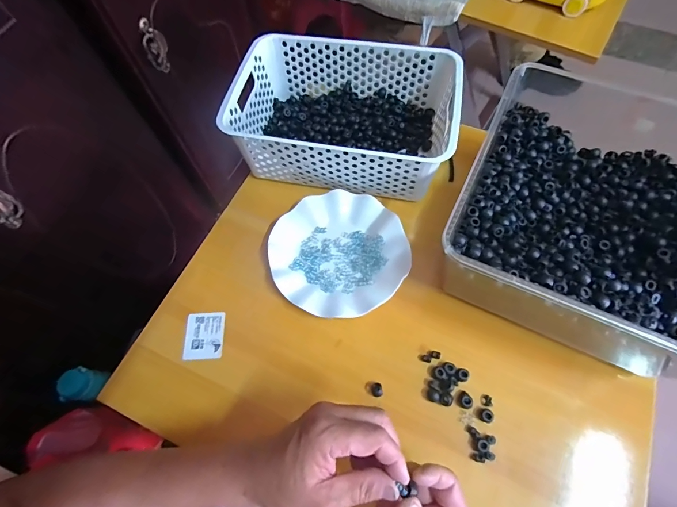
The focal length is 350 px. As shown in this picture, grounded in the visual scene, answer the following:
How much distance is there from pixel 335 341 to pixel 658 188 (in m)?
0.44

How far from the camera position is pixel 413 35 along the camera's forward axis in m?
0.86

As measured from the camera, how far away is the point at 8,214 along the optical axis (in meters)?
0.53

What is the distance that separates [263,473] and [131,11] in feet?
2.16

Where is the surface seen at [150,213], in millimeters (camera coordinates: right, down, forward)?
(-431, -92, 804)

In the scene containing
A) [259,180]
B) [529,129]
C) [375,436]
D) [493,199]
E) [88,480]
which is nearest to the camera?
[375,436]

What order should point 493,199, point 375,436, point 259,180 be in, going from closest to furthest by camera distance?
1. point 375,436
2. point 493,199
3. point 259,180

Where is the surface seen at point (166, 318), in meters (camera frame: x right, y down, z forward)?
(-0.227, 0.086, 0.462)

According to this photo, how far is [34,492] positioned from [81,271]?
51.2cm

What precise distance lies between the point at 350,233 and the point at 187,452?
31.8 cm

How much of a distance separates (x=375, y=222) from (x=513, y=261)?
0.616 ft

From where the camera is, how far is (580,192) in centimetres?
45.2

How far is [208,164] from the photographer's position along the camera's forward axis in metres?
0.87

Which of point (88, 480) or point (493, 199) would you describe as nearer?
point (88, 480)

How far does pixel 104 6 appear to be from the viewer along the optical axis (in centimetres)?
50.0

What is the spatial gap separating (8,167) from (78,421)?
49.3cm

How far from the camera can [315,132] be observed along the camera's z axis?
56.3cm

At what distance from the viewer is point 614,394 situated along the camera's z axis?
20.93 inches

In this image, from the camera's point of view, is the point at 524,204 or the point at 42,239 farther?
the point at 42,239

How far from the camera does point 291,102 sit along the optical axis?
0.61 metres

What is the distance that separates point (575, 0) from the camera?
2.201 feet

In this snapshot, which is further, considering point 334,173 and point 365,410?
point 334,173

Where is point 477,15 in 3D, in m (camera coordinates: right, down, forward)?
(0.283, -0.486, 0.715)
